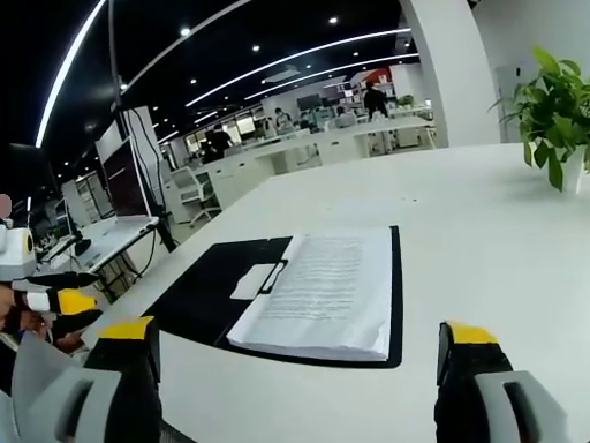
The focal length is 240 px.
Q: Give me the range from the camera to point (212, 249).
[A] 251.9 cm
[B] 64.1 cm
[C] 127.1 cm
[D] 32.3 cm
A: [B] 64.1 cm
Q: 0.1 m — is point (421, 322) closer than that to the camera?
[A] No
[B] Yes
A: [A] No
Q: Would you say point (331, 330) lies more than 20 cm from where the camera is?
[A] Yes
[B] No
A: [A] Yes
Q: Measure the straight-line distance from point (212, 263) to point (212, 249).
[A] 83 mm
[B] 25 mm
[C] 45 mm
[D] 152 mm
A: [A] 83 mm
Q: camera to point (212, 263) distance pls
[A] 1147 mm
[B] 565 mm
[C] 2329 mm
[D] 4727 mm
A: [B] 565 mm
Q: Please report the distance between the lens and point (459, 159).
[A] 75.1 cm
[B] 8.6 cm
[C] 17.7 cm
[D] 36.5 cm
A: [A] 75.1 cm
